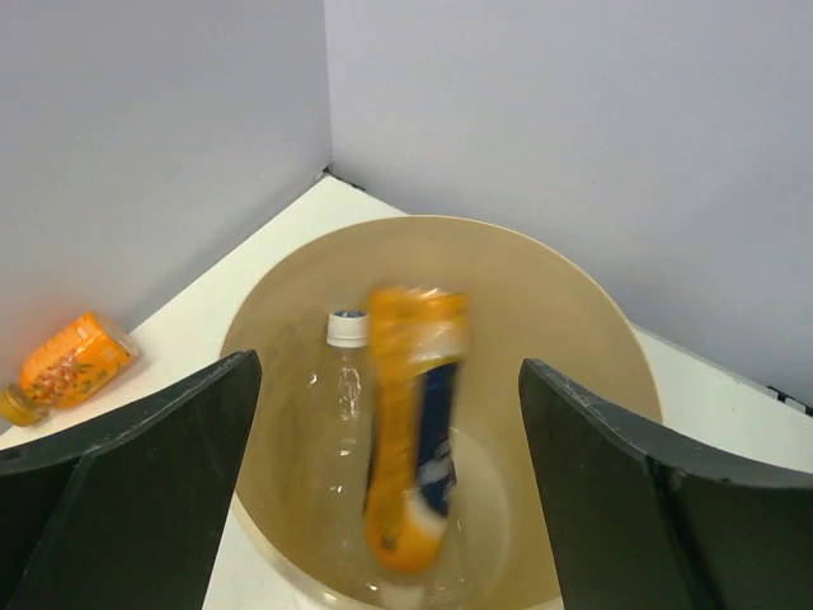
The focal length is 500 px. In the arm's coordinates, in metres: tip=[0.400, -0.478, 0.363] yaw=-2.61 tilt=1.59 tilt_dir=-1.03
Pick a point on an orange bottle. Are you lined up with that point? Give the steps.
Orange bottle: pixel (80, 359)
Going straight down, the gripper lands at: (372, 582)
Error right in the image ≈ -0.278 m
Error up in the image ≈ 0.170 m
Image right, in the arm's axes = (cos(yaw), sin(yaw)) = (cos(-2.61), sin(-2.61)) = (-0.862, -0.507)
Image up, in the arm's axes = (-sin(yaw), cos(yaw)) = (0.507, -0.862)
Move = error right × image right + error up × image up = -0.278 × (-0.862, -0.507) + 0.170 × (0.507, -0.862) = (0.326, -0.006) m
New position = tip + move = (0.400, -0.478) + (0.326, -0.006) = (0.726, -0.484) m
Length of the move = √(0.326² + (-0.006)²) = 0.326 m
Lined up (within 0.02 m)? 0.326 ≥ 0.02, so no
